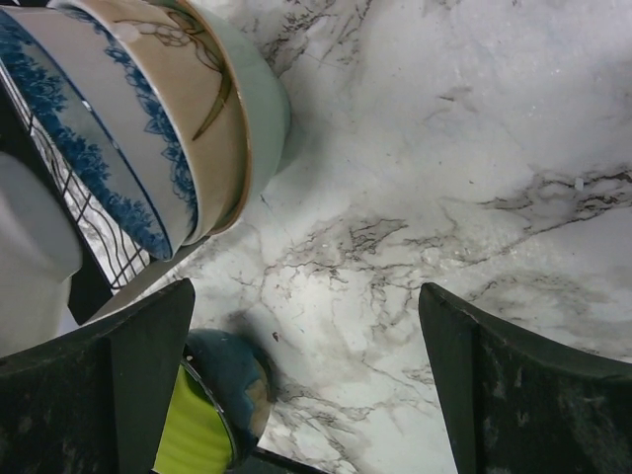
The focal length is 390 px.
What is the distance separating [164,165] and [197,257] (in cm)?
23.2

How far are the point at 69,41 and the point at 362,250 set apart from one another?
16.6cm

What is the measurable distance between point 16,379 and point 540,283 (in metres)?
0.18

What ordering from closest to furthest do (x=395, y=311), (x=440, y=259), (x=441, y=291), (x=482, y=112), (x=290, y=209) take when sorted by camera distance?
(x=441, y=291), (x=482, y=112), (x=440, y=259), (x=395, y=311), (x=290, y=209)

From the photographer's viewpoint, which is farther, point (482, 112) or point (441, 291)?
point (482, 112)

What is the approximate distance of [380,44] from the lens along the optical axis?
177 millimetres

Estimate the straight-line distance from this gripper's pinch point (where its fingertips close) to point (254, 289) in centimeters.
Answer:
17.9

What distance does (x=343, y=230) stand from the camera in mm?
234

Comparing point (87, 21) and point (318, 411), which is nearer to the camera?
point (87, 21)

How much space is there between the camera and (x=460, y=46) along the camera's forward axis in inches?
6.16

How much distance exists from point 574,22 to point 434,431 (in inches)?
8.92

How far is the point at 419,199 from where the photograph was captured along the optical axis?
0.19m

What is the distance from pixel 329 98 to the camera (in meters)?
0.21

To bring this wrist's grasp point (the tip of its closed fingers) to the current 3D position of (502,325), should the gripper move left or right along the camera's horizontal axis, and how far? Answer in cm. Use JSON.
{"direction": "right", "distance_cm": 5.2}

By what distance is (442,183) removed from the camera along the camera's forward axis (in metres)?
0.18

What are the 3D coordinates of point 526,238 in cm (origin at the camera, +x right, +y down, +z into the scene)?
(9.0, -0.1, 16.6)

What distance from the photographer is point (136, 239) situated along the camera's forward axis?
214 mm

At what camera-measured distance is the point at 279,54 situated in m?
0.22

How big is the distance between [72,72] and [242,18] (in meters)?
0.13

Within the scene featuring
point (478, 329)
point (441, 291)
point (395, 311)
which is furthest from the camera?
point (395, 311)

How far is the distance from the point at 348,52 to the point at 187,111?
90 mm

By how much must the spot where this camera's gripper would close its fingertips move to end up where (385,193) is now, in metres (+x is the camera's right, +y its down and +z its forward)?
(0.041, -0.044, 0.055)

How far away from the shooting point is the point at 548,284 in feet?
0.55

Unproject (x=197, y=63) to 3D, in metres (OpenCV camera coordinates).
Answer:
(-0.047, -0.069, 0.150)

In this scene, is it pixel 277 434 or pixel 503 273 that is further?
pixel 277 434

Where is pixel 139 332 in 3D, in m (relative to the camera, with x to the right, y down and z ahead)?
(-0.049, 0.025, 0.106)

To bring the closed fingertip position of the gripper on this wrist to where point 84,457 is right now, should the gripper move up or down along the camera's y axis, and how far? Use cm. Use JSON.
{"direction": "down", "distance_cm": 2.7}
